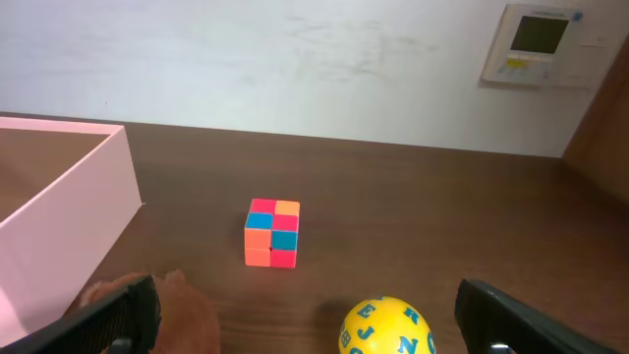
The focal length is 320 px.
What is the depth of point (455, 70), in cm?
56.8
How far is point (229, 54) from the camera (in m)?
0.551
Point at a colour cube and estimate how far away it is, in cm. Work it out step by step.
Location: (271, 227)
Opposite edges: (269, 265), (273, 200)
Span in pixels = √((273 − 269)² + (265 − 200)²) = 65 px
Physical span ≈ 6.7 cm
Depth = focal length × physical span / span in pixels = 320 × 6.7 / 65 = 33.0 cm
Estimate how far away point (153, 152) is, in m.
0.511
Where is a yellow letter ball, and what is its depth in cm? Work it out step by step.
Location: (385, 328)
Opposite edges: (342, 325), (427, 325)
Span in pixels = 427 − 342 = 85 px
Physical span ≈ 5.7 cm
Depth = focal length × physical span / span in pixels = 320 × 5.7 / 85 = 21.5 cm
